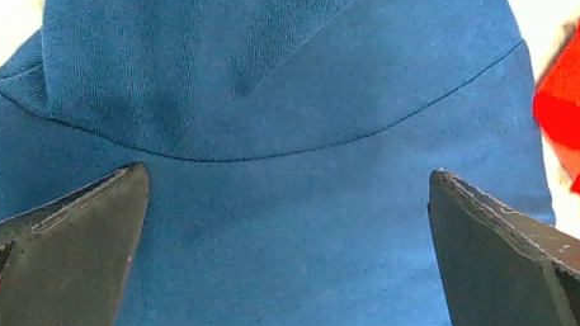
How far is the fingertip position from the cloth @ (x=278, y=27)? A rough figure will do. Tell me briefly.
Answer:
roughly 5 centimeters
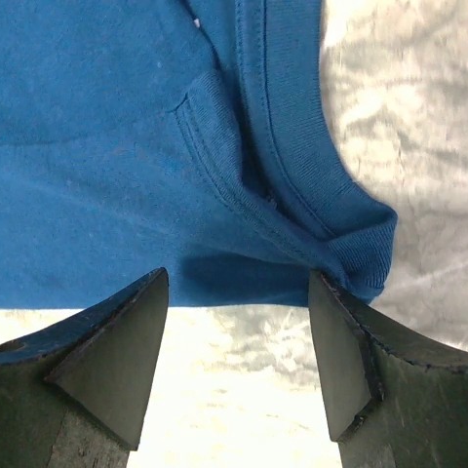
How far is the fingertip position from the navy shirt @ (x=116, y=140)? A rough figure will do. Tell me briefly.
Answer:
roughly 7 centimeters
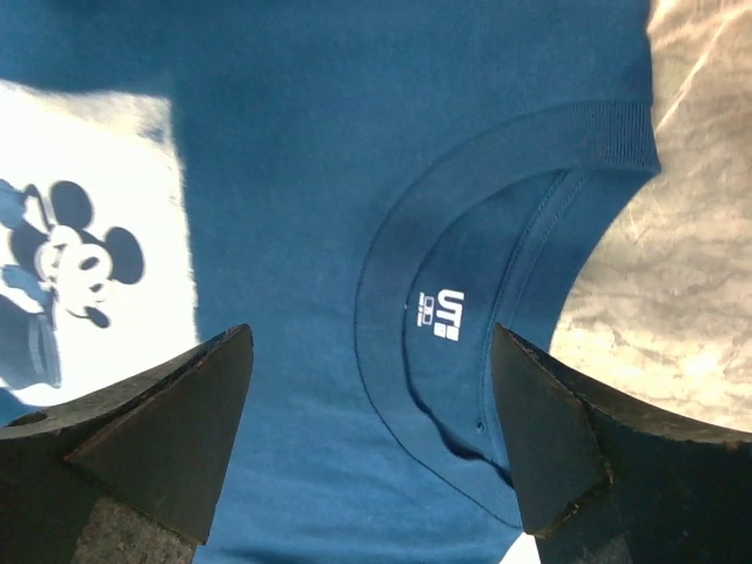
How far is the fingertip position from the navy shirt @ (x=403, y=173)? A rough figure will do. Tell me briefly.
Answer:
roughly 7 centimeters
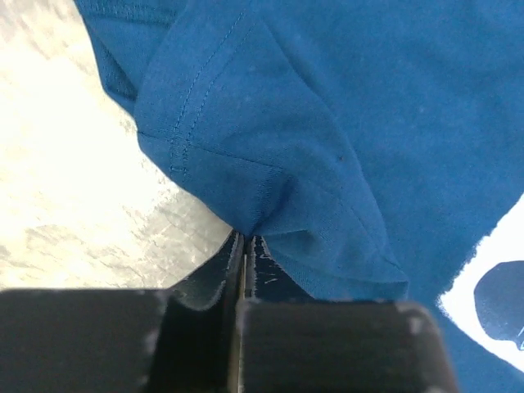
How far is the fingertip position from the navy shirt @ (x=348, y=131)? A rough figure will do. Tell me briefly.
Answer:
roughly 7 centimeters
